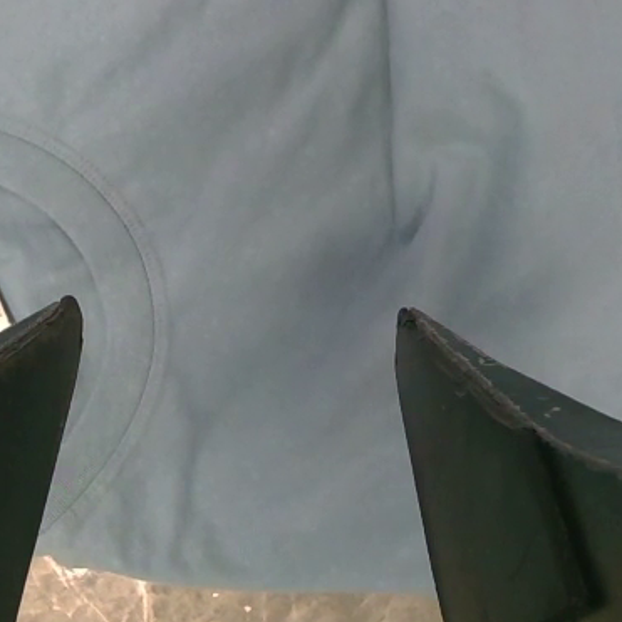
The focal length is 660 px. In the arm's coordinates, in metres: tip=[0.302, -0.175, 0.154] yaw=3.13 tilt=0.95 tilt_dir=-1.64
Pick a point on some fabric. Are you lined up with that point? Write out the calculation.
Fabric: at (248, 94)
Going straight down, the gripper lands at: (228, 303)
Offset right in the image ≈ 0.008 m
Offset up in the image ≈ 0.092 m
Image right, in the arm's axes = (cos(yaw), sin(yaw)) = (cos(3.13), sin(3.13)) = (-1.000, 0.012)
Image up, in the arm's axes = (-sin(yaw), cos(yaw)) = (-0.012, -1.000)
Move = offset right × image right + offset up × image up = 0.008 × (-1.000, 0.012) + 0.092 × (-0.012, -1.000) = (-0.009, -0.092) m
New position = tip + move = (0.302, -0.175) + (-0.009, -0.092) = (0.293, -0.267) m
Distance to move = √((-0.009)² + (-0.092)²) = 0.092 m
Lined up (within 0.02 m)? 0.092 ≥ 0.02, so no
